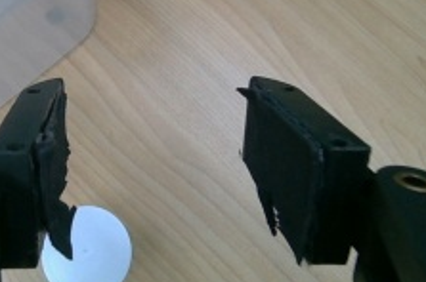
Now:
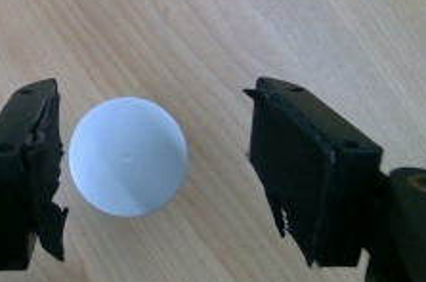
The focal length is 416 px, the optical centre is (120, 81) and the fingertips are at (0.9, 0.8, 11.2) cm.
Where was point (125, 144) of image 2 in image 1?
[85, 242]
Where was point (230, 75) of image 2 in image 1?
[166, 178]
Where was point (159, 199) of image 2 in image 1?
out of view
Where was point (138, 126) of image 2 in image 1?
[95, 228]
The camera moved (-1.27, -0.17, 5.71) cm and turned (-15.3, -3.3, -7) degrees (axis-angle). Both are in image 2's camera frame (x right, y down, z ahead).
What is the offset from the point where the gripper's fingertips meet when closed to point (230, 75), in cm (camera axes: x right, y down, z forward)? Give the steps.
Match in image 1: (166, 178)
Lens distortion: small
Corrected for the turn = (166, 178) rotated by (15.3, 3.3, 7) degrees = (184, 72)
Disparity in x = 184 - 230 = -46 px
Pixels from centre = 184 - 120 = 64 px
Depth = (focal length * move right - pixels from centre * move ahead) / disparity = (416 * (-1.27) - 64 * 5.71) / (-46) = (-528.32 - 365.44) / (-46) = -893.76 / (-46) = 19.4 cm
Right of the camera = (x - centre x) * depth / focal length = (230 - 120) * 19.4 / 416 = 5.1 cm
Down from the camera = (y - centre y) * depth / focal length = (75 - 81) * 19.4 / 416 = -0.3 cm
Offset = (right, down, depth) - fingertips = (5.1, -0.3, 19.4) - (0.9, 0.8, 11.2) = (4.2, -1.1, 8.2) cm
If I closed now, would that point be between the fingertips? no
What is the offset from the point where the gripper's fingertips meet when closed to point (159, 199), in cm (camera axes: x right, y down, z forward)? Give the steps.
Match in image 1: out of view, so can't triangulate
Depth ~ 13.6 cm
Right of the camera = (x - centre x) * depth / focal length = (159 - 120) * 13.6 / 416 = 1.3 cm
Down from the camera = (y - centre y) * depth / focal length = (199 - 81) * 13.6 / 416 = 3.9 cm
Offset = (right, down, depth) - fingertips = (1.3, 3.9, 13.6) - (0.9, 0.8, 11.2) = (0.4, 3.1, 2.4) cm
If I closed now, would that point be between the fingertips? no
